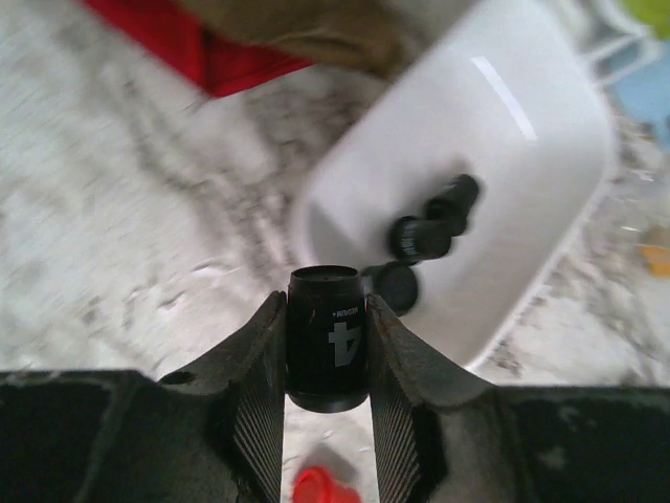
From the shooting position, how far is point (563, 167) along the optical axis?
0.328 metres

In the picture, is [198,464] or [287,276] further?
[287,276]

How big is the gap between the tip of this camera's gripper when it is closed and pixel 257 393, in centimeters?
7.5

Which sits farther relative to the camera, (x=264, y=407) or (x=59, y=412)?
(x=264, y=407)

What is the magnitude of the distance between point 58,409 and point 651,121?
1.617 feet

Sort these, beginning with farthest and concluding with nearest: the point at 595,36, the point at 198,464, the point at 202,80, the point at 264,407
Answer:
the point at 595,36, the point at 202,80, the point at 264,407, the point at 198,464

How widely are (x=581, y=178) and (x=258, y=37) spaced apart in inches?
10.02

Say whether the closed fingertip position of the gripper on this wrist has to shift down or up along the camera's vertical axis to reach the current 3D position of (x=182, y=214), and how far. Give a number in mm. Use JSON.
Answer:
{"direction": "up", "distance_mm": 42}

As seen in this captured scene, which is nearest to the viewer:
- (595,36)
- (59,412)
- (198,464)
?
(59,412)

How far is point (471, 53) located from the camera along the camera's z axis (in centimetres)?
31.7

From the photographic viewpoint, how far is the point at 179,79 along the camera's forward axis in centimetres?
24.8

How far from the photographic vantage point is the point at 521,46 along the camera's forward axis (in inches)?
11.65

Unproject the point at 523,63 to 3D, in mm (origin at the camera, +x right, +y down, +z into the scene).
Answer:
(142, -143, 305)

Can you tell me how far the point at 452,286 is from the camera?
31.9 cm

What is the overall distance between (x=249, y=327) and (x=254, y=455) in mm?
40

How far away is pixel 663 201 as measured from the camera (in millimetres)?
422

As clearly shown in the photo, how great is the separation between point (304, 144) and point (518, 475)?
0.267 meters

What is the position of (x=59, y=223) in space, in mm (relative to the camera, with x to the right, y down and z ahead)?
(-154, -16, 227)

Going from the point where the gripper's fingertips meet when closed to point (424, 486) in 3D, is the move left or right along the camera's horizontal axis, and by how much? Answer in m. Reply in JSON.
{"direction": "right", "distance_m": 0.019}

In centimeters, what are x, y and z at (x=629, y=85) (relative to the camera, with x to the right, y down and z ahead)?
(26.5, -15.0, 36.4)

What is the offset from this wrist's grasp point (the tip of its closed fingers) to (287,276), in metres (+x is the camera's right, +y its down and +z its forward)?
(-0.026, -0.002, 0.128)

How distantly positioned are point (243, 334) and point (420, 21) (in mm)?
298

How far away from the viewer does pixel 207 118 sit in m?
0.255

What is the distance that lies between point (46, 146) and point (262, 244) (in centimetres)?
13.2

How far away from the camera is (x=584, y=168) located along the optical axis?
312 millimetres

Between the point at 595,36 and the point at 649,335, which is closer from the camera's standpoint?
the point at 595,36

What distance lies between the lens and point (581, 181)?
30.9 centimetres
